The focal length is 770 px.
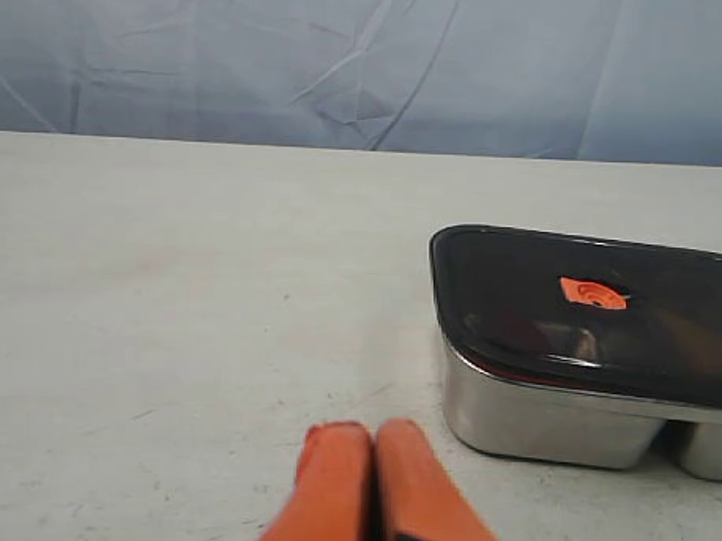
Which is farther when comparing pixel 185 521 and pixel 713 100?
pixel 713 100

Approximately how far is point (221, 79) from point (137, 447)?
0.45 m

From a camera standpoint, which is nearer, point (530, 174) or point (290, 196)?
point (290, 196)

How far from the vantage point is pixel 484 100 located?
0.80 metres

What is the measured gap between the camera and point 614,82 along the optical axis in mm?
800

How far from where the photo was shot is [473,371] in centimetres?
38.2

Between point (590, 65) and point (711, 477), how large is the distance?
19.11 inches

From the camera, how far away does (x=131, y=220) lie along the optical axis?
0.58 metres

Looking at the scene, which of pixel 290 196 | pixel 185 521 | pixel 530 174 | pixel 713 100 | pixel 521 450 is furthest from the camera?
pixel 713 100

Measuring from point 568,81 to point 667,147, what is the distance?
14.9 centimetres

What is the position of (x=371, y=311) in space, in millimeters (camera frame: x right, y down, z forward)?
(7, 28, 519)

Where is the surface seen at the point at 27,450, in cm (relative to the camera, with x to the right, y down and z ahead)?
(-16.5, 8.9, 38.8)

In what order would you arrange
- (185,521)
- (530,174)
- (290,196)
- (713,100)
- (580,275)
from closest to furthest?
(185,521) → (580,275) → (290,196) → (530,174) → (713,100)

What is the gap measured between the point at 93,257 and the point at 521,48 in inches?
18.24

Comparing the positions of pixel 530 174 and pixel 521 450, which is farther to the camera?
pixel 530 174

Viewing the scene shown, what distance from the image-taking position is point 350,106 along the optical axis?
78.5 cm

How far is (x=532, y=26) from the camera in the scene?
29.77 inches

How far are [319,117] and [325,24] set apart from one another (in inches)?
3.69

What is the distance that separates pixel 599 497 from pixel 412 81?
487mm

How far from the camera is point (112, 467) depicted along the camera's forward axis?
0.38 metres

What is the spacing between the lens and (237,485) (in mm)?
383

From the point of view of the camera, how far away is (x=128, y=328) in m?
0.47

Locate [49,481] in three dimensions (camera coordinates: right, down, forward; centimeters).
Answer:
(-14.9, 10.1, 37.4)
